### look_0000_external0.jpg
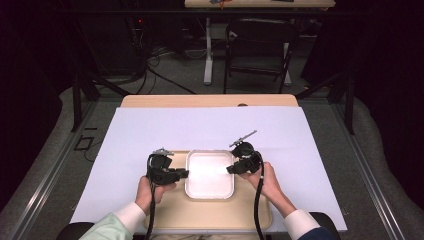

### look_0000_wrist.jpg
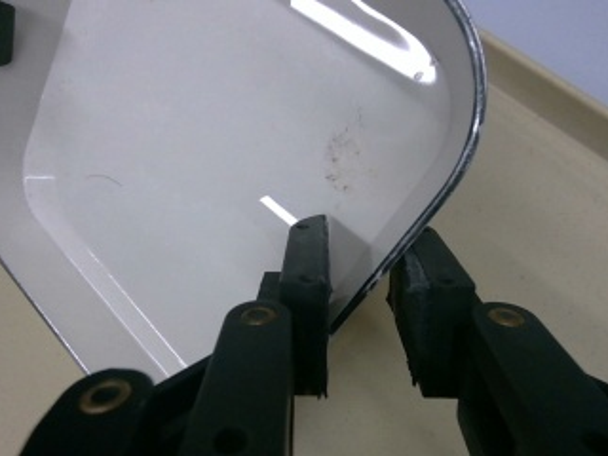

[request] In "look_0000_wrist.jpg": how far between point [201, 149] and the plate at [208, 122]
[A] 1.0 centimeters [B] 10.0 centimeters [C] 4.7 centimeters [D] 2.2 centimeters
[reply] [A] 1.0 centimeters
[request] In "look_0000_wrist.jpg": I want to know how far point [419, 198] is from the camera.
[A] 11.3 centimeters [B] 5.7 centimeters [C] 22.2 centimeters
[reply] [A] 11.3 centimeters
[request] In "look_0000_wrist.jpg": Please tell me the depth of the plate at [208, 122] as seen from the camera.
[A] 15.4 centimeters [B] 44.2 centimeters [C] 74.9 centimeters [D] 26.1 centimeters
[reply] [A] 15.4 centimeters
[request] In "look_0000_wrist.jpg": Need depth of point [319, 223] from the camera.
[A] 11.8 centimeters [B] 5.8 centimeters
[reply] [A] 11.8 centimeters
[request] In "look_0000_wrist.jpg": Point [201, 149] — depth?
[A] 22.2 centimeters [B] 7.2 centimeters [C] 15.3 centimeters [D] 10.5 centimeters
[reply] [C] 15.3 centimeters
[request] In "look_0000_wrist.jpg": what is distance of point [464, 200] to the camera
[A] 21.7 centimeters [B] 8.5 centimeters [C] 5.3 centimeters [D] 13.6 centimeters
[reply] [D] 13.6 centimeters
